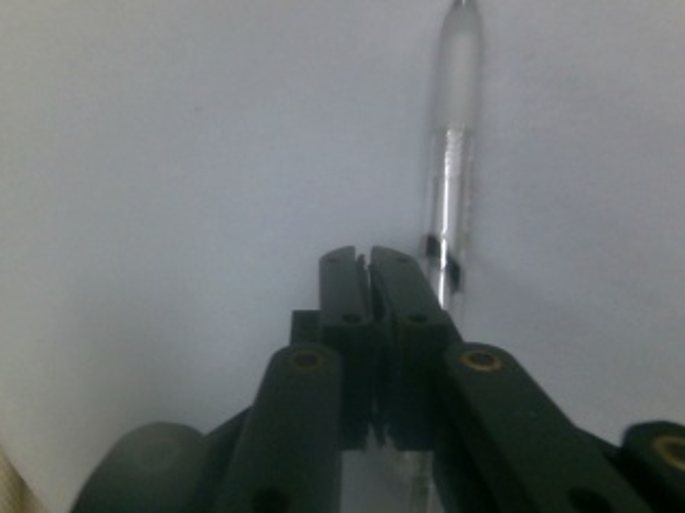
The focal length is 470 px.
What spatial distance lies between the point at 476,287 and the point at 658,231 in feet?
0.16

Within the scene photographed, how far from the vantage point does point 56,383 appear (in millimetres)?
123

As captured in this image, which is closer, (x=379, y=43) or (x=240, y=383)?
(x=240, y=383)

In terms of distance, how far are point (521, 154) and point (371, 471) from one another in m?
0.09

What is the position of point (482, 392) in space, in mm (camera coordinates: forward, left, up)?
(63, -19, -18)

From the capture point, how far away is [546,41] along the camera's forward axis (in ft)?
0.46

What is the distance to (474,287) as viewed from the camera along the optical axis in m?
0.12

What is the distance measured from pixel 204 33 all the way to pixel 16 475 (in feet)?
0.46

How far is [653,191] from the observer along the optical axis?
12.5 cm

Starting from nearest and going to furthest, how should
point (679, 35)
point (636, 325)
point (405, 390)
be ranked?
point (405, 390), point (636, 325), point (679, 35)

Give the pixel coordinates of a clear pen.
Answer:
(454,161)

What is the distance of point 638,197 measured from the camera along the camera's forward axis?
0.12 meters

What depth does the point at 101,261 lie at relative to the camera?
0.13 meters

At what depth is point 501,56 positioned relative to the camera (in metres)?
0.14

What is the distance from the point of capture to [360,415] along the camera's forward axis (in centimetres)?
8.0

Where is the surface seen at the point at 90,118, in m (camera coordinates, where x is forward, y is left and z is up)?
(0.145, 0.081, 0.045)

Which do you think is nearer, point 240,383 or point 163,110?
point 240,383

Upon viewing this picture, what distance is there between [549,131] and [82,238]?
0.453 feet
